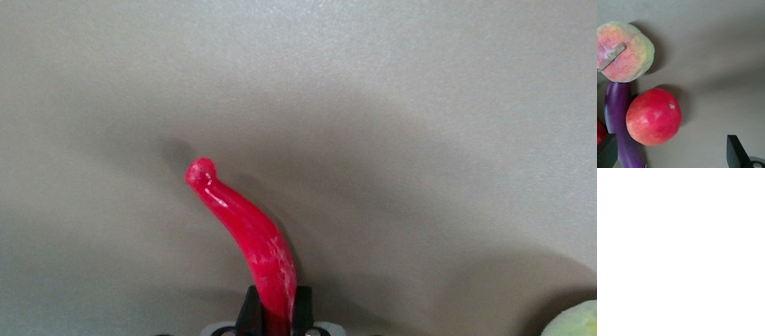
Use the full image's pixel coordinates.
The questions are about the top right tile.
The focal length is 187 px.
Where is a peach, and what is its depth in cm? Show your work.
Pixel: (621, 51)
Edge pixels: (601, 72), (639, 30)
Apparent span = √((639 - 601)² + (72 - 30)²) = 57 px
Physical span ≈ 6.9 cm
Depth = focal length × physical span / apparent span = 187 × 6.9 / 57 = 22.6 cm
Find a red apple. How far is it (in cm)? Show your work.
Pixel: (653, 116)
Edge pixels: (627, 130), (679, 105)
Apparent span = √((679 - 627)² + (130 - 105)²) = 58 px
Physical span ≈ 7.6 cm
Depth = focal length × physical span / apparent span = 187 × 7.6 / 58 = 24.5 cm
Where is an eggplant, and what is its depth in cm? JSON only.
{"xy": [622, 145], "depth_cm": 29.0}
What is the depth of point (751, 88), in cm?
27.8
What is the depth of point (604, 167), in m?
0.126
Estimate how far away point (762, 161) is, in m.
0.316
